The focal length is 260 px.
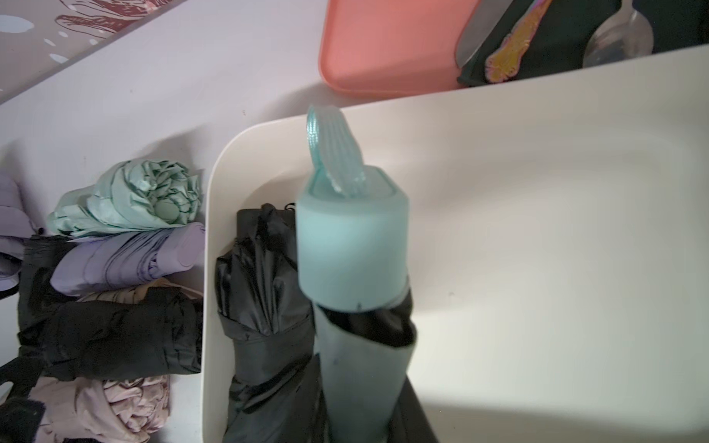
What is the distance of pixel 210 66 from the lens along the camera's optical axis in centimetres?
31.4

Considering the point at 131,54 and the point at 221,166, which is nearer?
the point at 221,166

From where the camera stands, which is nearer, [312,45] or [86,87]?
[312,45]

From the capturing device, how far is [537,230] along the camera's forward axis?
207 millimetres

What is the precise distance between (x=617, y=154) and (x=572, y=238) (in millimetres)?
68

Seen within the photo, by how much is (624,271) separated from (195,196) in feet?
1.290

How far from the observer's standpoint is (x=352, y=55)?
260 mm

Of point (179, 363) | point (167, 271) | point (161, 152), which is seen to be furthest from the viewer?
point (161, 152)

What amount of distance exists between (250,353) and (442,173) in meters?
0.205

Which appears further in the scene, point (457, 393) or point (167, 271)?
point (167, 271)

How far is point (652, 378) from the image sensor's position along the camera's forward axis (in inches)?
7.18

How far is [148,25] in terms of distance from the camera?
0.350 m

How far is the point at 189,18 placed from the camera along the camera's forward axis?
330 mm

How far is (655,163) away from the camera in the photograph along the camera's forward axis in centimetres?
19.1

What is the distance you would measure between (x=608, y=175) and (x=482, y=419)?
0.202 metres

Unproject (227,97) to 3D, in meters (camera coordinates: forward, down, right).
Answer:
(0.303, -0.137, -0.150)

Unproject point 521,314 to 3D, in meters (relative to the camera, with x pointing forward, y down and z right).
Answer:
(0.206, 0.068, 0.132)

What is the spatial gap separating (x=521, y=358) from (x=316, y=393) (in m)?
0.205

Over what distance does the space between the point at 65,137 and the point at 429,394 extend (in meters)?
0.574

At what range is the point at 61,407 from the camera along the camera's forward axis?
0.256 m

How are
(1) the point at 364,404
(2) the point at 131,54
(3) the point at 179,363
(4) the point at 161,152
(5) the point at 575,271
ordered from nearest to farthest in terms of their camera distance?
1. (1) the point at 364,404
2. (5) the point at 575,271
3. (3) the point at 179,363
4. (4) the point at 161,152
5. (2) the point at 131,54

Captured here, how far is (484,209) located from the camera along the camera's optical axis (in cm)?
21.8

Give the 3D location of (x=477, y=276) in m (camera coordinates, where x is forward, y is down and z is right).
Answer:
(0.216, 0.043, 0.102)
